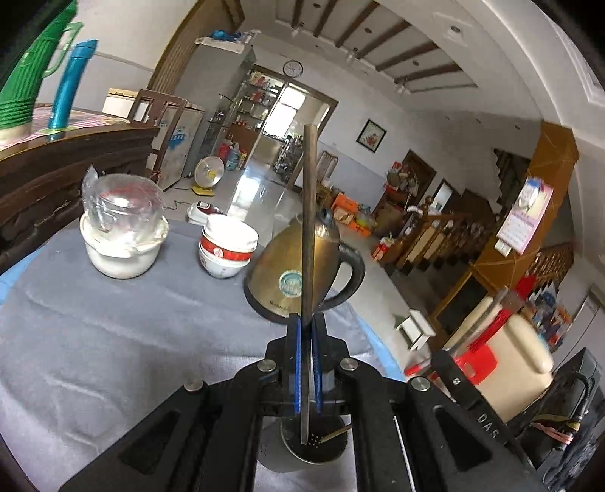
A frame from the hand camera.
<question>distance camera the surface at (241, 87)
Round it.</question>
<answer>2.6 meters.</answer>
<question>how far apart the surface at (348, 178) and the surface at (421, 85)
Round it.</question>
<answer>2.4 meters.</answer>
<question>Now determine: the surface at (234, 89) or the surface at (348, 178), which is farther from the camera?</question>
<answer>The surface at (348, 178).</answer>
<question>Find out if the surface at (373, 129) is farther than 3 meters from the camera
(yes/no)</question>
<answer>Yes.</answer>
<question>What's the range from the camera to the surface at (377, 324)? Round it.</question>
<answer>1.8 meters.</answer>
